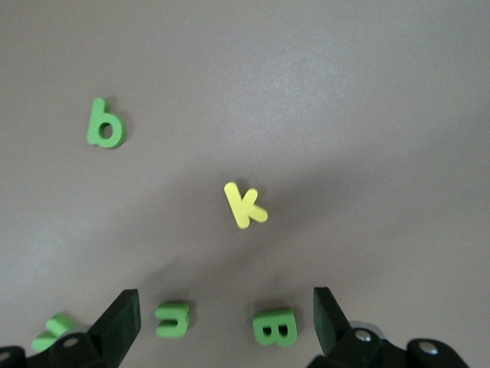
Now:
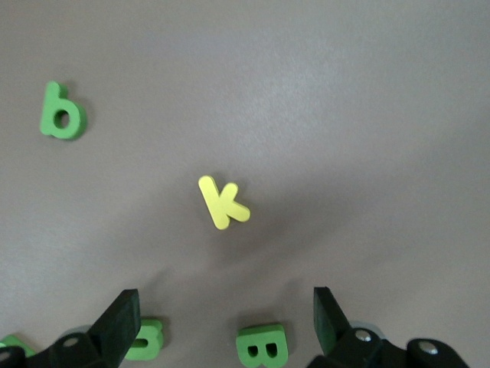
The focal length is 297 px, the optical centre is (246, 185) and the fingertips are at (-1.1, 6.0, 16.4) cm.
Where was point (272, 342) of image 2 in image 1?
[283, 323]
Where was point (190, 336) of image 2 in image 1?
[213, 318]
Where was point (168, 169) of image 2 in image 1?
[197, 176]
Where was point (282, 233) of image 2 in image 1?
[294, 231]
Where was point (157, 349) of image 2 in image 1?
[185, 329]
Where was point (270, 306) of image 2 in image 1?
[282, 293]
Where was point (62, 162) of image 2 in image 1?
[104, 168]
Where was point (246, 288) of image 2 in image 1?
[262, 277]
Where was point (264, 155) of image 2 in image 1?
[280, 161]
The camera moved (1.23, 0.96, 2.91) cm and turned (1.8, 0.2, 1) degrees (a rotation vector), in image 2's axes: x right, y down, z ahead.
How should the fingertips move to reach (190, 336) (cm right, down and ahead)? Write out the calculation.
In image 1: (213, 318)
Lens distortion: small
Corrected for the turn = (213, 318) rotated by (-1.8, -0.2, -1) degrees = (214, 330)
Shift in x = 214 - 190 = 24 px
Pixels from centre = 214 - 246 = -32 px
Depth = (focal length × move right - pixels from centre × move ahead) / shift = (297 × 1.23 - (-32) × 2.91) / 24 = (365.31 - (-93.12)) / 24 = 458.43 / 24 = 19.1 cm
Right of the camera = (x - centre x) × depth / focal length = (190 - 246) × 19.1 / 297 = -3.6 cm
Down from the camera = (y - centre y) × depth / focal length = (336 - 185) × 19.1 / 297 = 9.7 cm
From the fingertips = (right, down, depth) - fingertips = (-3.6, 9.7, 19.1) - (-1.1, 6.0, 16.4) = (-2.5, 3.7, 2.7) cm
Is that point where the fingertips would close? no
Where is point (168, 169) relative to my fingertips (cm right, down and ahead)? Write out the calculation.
In image 1: (197, 176)
Lens distortion: small
Corrected for the turn = (197, 176) rotated by (-1.8, -0.2, -1) degrees = (196, 186)
Shift in x = 196 - 168 = 28 px
Pixels from centre = 196 - 246 = -50 px
Depth = (focal length × move right - pixels from centre × move ahead) / shift = (297 × 1.23 - (-50) × 2.91) / 28 = (365.31 - (-145.5)) / 28 = 510.81 / 28 = 18.2 cm
Right of the camera = (x - centre x) × depth / focal length = (168 - 246) × 18.2 / 297 = -4.8 cm
Down from the camera = (y - centre y) × depth / focal length = (169 - 185) × 18.2 / 297 = -1.0 cm
From the fingertips = (right, down, depth) - fingertips = (-4.8, -1.0, 18.2) - (-1.1, 6.0, 16.4) = (-3.7, -7.0, 1.8) cm
Is that point where the fingertips would close? no
